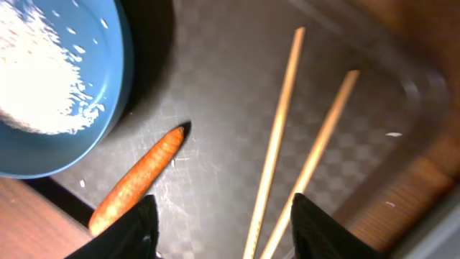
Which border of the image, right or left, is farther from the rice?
Right.
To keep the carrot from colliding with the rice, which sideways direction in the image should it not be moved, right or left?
Left.
